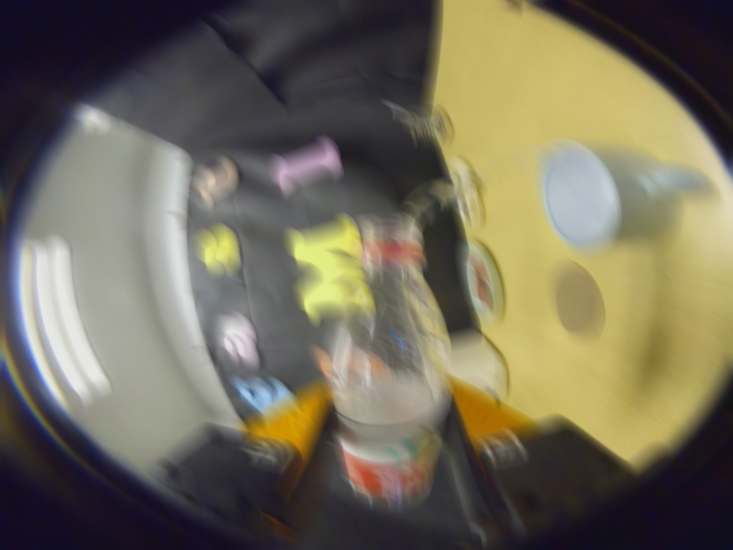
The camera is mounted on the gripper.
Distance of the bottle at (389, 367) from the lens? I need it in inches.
The camera is 3.6 inches from the bottle at (389, 367).
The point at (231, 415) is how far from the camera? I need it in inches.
Maybe 47.9 inches.
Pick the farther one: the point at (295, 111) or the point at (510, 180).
The point at (295, 111), I'd say.
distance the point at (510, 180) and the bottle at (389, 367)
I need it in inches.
About 13.9 inches.
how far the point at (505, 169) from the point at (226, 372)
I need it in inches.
That's roughly 58.9 inches.
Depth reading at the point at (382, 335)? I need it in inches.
3.7 inches or so.
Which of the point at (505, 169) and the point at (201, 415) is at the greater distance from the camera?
The point at (201, 415).
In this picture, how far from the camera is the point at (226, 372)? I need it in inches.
The depth is 43.9 inches.
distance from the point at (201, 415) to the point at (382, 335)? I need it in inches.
Best guess: 75.2 inches.
